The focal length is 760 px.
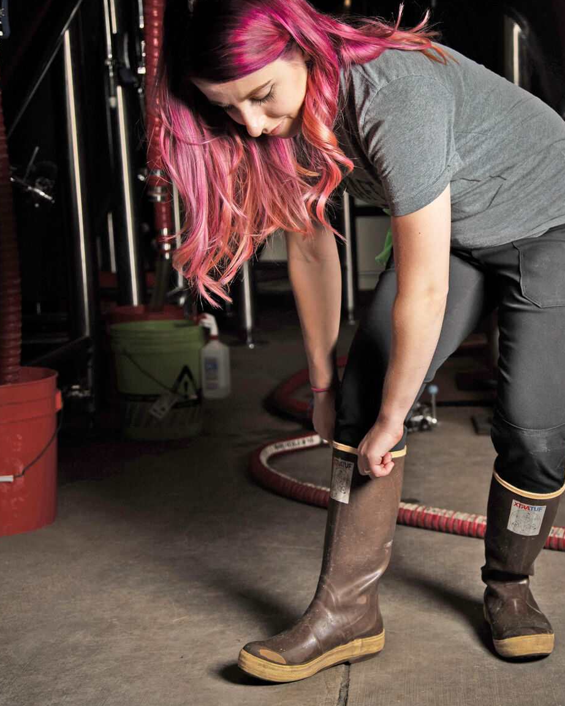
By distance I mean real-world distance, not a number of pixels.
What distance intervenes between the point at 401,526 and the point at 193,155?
1132 mm

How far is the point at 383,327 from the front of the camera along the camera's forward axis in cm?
128

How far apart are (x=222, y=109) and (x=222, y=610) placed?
0.97m

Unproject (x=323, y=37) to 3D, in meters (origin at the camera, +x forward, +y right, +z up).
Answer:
(1.01, 0.05, 0.42)

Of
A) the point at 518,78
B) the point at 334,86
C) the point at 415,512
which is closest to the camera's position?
the point at 334,86

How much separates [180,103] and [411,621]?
1.04 meters

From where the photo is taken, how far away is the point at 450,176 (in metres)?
1.06

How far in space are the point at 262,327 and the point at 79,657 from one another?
4044 mm

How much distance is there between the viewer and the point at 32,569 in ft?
5.72

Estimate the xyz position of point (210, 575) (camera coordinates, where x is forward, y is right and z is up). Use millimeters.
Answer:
(1687, -160, -496)

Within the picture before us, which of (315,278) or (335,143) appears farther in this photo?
(315,278)

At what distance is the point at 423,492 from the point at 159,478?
807 millimetres

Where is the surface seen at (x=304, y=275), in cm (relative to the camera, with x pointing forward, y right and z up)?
(139, 4, 14)

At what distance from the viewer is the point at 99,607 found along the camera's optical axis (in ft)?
5.11

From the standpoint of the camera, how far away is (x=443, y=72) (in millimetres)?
1077

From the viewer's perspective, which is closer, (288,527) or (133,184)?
(288,527)

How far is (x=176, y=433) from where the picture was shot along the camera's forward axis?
2.81 m

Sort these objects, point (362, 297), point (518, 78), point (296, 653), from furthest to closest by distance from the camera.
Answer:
point (362, 297), point (518, 78), point (296, 653)

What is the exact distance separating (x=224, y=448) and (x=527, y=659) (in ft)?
4.92

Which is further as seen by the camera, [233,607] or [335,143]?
[233,607]

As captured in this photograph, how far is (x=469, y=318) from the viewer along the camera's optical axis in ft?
4.39

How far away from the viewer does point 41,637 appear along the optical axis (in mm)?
1448

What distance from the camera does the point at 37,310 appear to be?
4121 millimetres
